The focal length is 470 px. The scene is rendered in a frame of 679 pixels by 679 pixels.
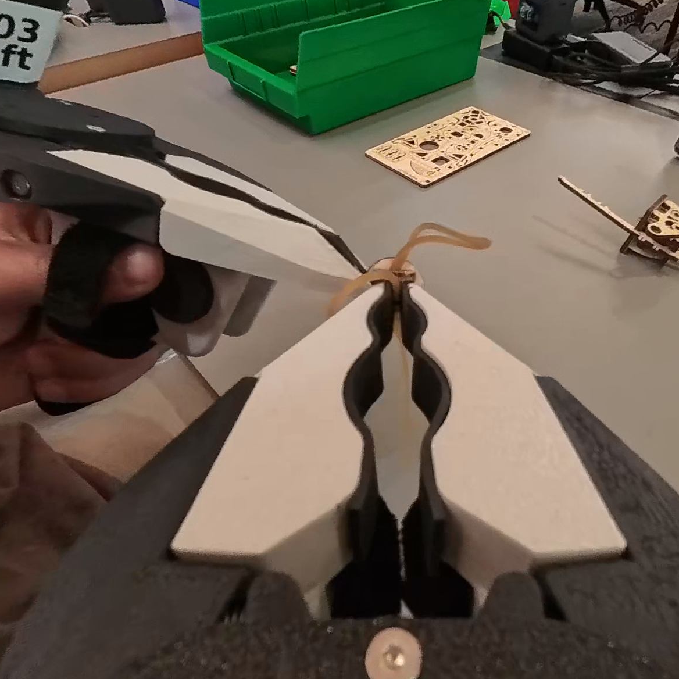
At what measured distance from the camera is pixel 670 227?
0.308 meters

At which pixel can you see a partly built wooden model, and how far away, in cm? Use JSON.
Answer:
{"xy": [656, 234], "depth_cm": 30.2}

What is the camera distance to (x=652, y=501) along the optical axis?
0.064 m

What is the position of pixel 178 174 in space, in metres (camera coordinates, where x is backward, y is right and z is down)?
(-0.176, -0.055, -0.059)

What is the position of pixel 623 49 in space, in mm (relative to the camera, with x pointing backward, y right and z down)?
(-586, 390, -396)

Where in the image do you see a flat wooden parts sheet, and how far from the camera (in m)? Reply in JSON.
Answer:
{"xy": [448, 146], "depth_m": 0.481}

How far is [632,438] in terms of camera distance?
9.69 inches

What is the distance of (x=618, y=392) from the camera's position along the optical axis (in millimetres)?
266

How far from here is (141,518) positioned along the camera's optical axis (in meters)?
0.073

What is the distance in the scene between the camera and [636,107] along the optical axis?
0.522 metres

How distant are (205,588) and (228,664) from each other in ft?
0.042

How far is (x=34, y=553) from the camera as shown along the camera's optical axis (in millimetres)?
243

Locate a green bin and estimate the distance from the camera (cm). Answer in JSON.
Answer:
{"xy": [345, 50], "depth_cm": 47.4}

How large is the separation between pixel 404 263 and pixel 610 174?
395 mm

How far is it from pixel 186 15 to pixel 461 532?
95.0 centimetres

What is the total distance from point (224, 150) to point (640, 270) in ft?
1.385

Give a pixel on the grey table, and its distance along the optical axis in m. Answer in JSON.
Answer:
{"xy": [629, 382], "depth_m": 0.269}

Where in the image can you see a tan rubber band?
[439,235]

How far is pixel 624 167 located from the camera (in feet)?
1.427
